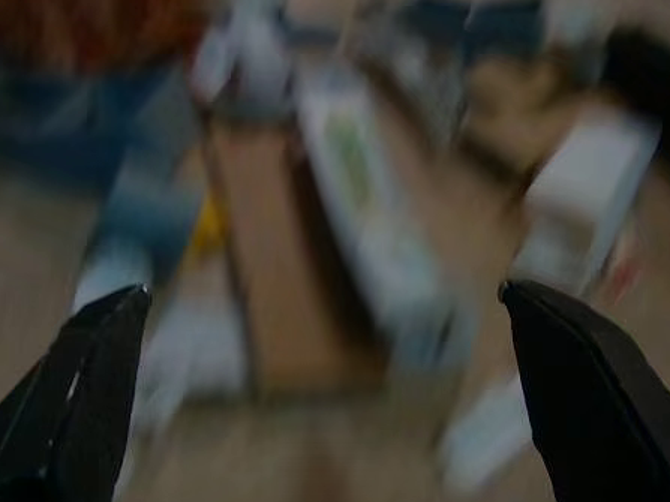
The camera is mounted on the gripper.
**Question:** Using depth, how far is the white box at x=369, y=213 from point x=577, y=12? Answer in a sentence.
**Answer:** Point x=577, y=12 lies at a distance from the white box at x=369, y=213 of about 254 millimeters.

**Question:** Which sits closer to the camera, point x=200, y=71 or the white box at x=369, y=213, in this frame? Answer in a sentence.
**Answer:** Between point x=200, y=71 and the white box at x=369, y=213, the lens is nearest to the white box at x=369, y=213.

**Question:** Is the separation between point x=129, y=104 and the camera under 300 millimeters?
**Answer:** Yes.

